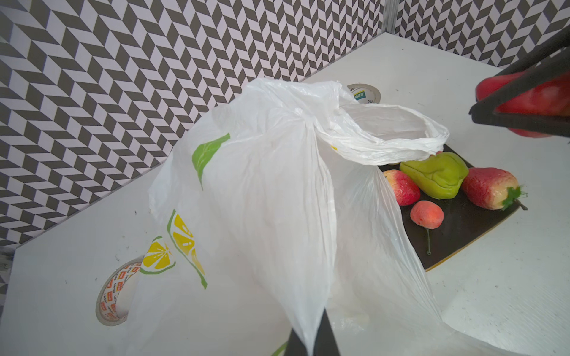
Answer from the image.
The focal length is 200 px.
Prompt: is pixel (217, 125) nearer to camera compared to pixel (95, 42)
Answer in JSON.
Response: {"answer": true}

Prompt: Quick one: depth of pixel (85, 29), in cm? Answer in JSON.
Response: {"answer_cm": 34.0}

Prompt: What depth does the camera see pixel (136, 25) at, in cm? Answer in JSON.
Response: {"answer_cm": 37.0}

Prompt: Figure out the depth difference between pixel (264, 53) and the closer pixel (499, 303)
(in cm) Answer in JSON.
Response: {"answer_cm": 27.7}

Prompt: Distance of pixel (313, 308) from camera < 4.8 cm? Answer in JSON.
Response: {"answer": false}

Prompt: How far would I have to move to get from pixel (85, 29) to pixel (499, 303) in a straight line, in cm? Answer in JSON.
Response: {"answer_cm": 73.6}

